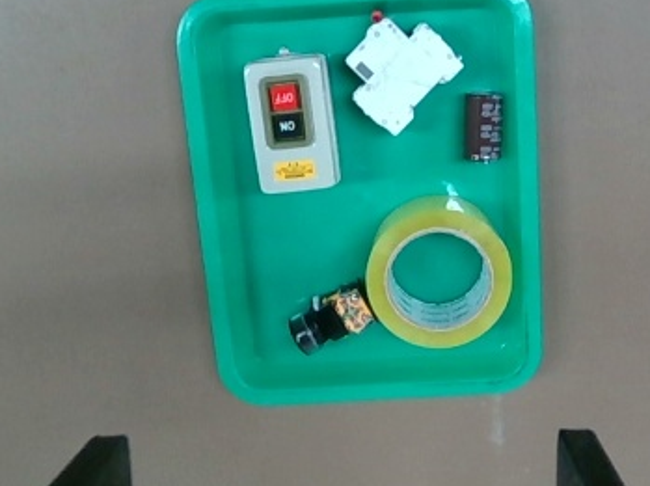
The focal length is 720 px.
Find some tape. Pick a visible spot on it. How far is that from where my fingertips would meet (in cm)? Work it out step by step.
Where the fingertips would meet: at (347, 446), depth ≈ 16.4 cm
Tape: at (434, 324), depth ≈ 56.3 cm
Forward = object depth - fingertip depth = 56.3 - 16.4 = 39.9 cm
Right of the fingertips ≈ 4.3 cm
Down from the fingertips ≈ 5.5 cm
Distance = √(forward² + right² + down²) = √(39.9² + 4.3² + 5.5²) = 40.5 cm
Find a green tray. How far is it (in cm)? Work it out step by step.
Pixel: (272, 248)
Opposite edges: (198, 201), (536, 180)
Apparent size = √((536 - 198)² + (201 - 180)²) = 339 px
Real size ≈ 26.3 cm
Distance from the camera = focal length × real size / apparent size = 720 × 26.3 / 339 = 55.9 cm
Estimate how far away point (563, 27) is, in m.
0.550
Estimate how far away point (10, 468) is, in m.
0.637
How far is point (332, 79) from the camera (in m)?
0.561
